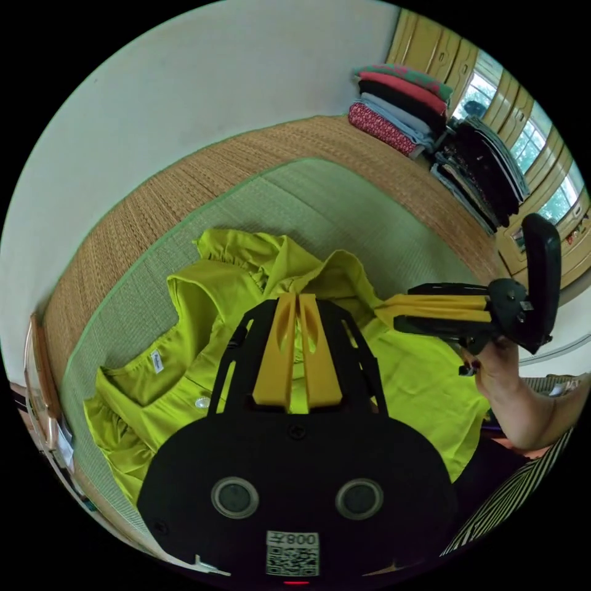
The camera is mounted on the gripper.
**Question:** What's the depth of the lime-green short-sleeve shirt at (184, 363) in this frame? [mm]
**Answer:** 229

